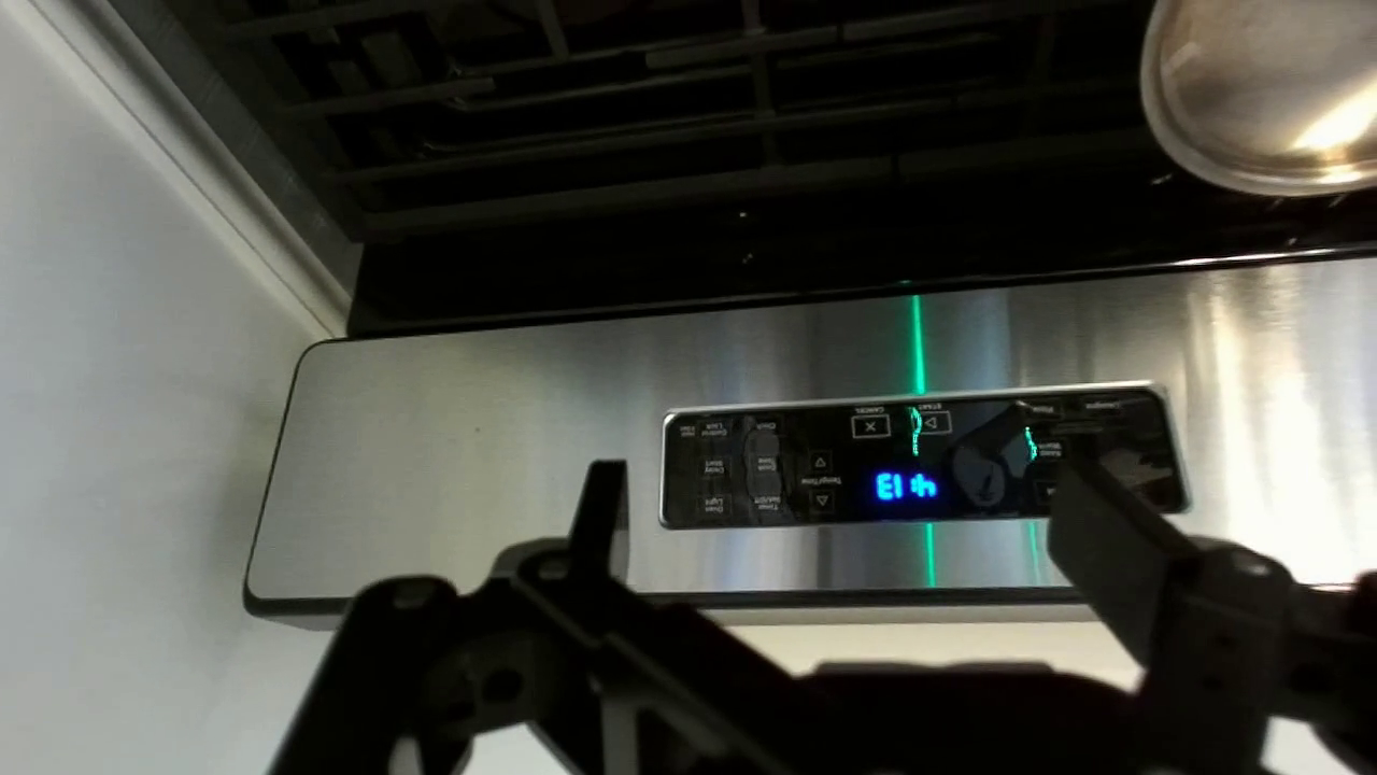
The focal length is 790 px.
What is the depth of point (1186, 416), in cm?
38.8
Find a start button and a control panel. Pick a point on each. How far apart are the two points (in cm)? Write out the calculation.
Start button: pixel (934, 422), depth ≈ 40.9 cm
Control panel: pixel (790, 475), depth ≈ 41.5 cm
Offset across the image ≈ 7.9 cm
Depth offset = 41.5 - 40.9 = 0.6 cm
Straight-line distance = sqrt(offset across the image^2 + depth offset^2) = sqrt(7.9^2 + 0.6^2) = 7.9 cm
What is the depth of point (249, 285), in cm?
48.4
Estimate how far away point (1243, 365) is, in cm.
39.0
